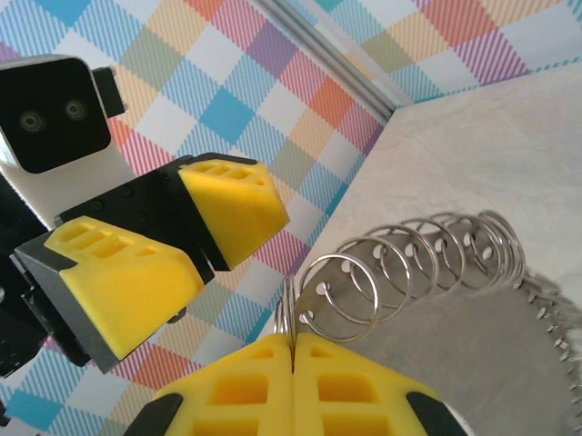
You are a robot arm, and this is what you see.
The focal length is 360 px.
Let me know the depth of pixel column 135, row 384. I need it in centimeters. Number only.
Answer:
72.9
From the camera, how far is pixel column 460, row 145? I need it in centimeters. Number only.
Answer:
56.5
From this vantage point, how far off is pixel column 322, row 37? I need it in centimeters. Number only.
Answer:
76.5
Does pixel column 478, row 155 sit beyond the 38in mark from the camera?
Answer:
no
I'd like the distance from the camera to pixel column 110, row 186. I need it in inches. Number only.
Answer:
7.1
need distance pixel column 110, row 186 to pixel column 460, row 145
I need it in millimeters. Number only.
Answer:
540
